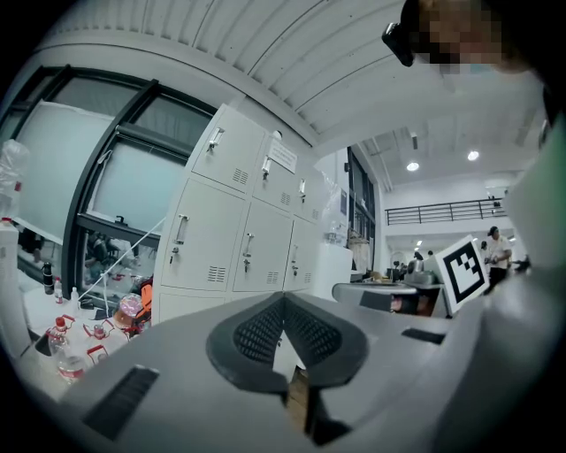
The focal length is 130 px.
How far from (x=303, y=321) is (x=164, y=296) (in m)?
0.56

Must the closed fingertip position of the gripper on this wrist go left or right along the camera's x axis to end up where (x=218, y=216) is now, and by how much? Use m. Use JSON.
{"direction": "left", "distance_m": 0.271}

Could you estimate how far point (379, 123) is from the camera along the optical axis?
105.2cm

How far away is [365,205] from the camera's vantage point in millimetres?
4203

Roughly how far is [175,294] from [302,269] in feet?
2.28

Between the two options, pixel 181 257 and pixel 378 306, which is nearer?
pixel 378 306

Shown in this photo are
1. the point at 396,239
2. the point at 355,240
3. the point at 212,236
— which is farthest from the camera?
the point at 396,239

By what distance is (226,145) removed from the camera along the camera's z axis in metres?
0.55

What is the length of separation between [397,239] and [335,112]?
18.561 ft

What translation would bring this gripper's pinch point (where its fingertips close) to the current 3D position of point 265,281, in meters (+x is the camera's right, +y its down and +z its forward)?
(-0.091, 0.233, 0.542)

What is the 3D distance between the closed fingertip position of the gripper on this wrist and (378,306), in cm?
10.7

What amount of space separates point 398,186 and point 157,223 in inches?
301.62

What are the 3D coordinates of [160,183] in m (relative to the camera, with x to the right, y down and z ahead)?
(-1.077, -0.378, 0.914)

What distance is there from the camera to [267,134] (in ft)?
2.33

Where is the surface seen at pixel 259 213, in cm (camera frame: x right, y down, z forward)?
(-11.1, -6.2, 65.5)

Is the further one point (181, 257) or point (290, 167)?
point (290, 167)

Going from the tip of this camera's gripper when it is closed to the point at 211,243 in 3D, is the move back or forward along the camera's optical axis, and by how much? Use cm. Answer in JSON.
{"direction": "forward", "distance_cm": 39.1}

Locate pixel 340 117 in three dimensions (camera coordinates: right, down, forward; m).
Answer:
(0.752, -1.414, 1.367)

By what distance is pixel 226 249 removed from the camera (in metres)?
0.54

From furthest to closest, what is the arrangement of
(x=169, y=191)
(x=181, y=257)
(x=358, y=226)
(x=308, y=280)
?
(x=358, y=226), (x=169, y=191), (x=308, y=280), (x=181, y=257)

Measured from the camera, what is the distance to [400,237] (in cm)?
448.9

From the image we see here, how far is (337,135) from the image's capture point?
1461mm

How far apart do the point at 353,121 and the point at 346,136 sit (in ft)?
0.73

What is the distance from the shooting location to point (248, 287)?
588 millimetres

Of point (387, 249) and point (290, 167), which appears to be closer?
point (290, 167)

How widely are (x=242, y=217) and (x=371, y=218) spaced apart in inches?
200.13

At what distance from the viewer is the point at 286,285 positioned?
2.411ft
